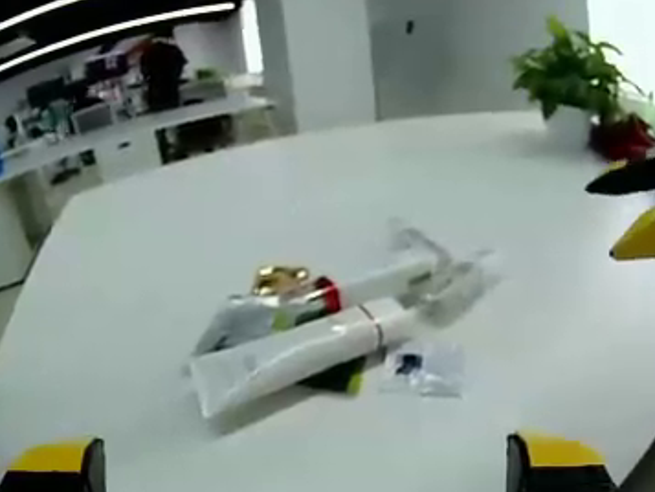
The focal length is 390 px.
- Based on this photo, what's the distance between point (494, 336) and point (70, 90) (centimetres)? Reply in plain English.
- The vector from point (494, 336) to point (70, 90) has a length of 549 cm.
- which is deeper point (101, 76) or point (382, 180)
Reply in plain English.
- In terms of distance to the camera, between point (101, 76) and point (382, 180) the larger belongs to point (101, 76).
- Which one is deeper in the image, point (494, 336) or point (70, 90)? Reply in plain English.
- Of point (70, 90) and point (494, 336), the one farther from the camera is point (70, 90).
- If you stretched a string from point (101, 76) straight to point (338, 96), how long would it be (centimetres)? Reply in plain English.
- Measured in 3D, the distance from point (101, 76) to point (338, 96) is 323 cm.
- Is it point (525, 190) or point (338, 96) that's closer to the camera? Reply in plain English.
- Checking point (525, 190) against point (338, 96), the one with less depth is point (525, 190).
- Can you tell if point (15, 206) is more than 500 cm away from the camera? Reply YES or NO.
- NO
